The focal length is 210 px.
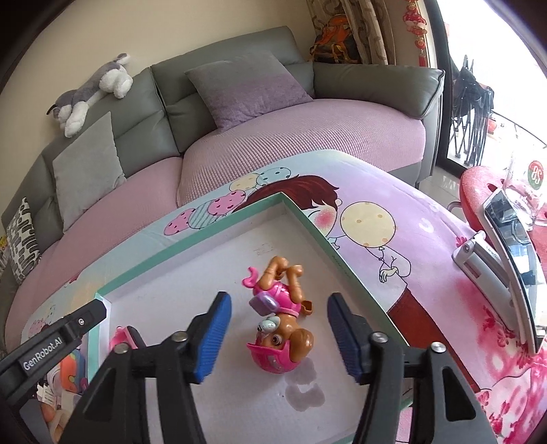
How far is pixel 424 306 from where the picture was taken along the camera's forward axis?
135 mm

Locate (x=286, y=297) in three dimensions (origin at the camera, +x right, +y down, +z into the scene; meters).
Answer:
(0.006, 0.039, 0.143)

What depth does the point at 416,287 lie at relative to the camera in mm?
146

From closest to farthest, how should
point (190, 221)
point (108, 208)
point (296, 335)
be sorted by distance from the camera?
point (296, 335), point (190, 221), point (108, 208)

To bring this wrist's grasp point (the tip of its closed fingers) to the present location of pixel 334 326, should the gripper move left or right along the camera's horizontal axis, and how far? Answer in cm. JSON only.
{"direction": "right", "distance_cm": 2.8}

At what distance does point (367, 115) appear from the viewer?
50.1cm

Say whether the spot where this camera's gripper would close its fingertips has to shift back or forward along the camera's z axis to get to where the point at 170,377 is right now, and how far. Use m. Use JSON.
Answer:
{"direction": "back", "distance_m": 0.077}

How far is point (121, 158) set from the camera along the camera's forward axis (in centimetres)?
67.1

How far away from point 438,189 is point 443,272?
1.054 metres

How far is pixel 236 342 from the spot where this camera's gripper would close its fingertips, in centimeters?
6.8

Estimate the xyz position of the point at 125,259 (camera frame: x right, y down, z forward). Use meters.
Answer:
(-0.257, 0.031, 0.289)

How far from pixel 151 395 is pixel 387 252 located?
0.264 meters

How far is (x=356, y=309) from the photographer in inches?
5.98

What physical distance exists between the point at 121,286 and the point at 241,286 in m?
0.172

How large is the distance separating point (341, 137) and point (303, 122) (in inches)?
5.17

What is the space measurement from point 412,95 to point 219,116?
69.7 cm

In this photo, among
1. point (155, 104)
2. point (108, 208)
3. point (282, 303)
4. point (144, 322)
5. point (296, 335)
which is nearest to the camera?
point (296, 335)

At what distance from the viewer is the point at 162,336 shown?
177 mm

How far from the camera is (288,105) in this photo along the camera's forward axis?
2.297 ft

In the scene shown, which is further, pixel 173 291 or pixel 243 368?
pixel 173 291

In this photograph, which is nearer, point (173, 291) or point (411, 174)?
point (173, 291)

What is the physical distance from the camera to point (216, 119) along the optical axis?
658 mm

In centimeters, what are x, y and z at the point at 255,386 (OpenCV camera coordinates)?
(-1.7, 11.0, 13.2)

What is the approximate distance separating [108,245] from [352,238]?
0.495m

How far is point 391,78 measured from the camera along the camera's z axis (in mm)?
520

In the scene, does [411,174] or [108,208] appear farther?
[411,174]

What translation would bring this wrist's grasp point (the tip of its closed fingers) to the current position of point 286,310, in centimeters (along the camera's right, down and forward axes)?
(0.5, 0.9, 0.6)
